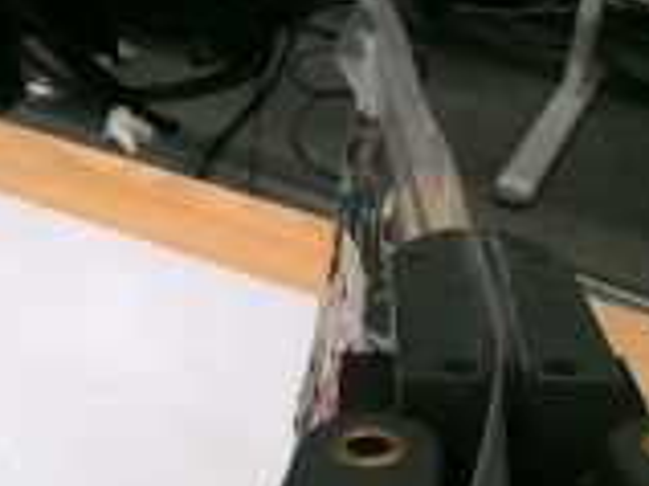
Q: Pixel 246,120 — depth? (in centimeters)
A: 175.3 centimeters
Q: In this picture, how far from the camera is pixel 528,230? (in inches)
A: 60.1 inches
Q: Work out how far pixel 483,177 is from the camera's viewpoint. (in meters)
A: 1.628 meters
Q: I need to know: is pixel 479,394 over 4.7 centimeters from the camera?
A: yes
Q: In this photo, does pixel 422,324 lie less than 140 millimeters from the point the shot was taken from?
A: yes
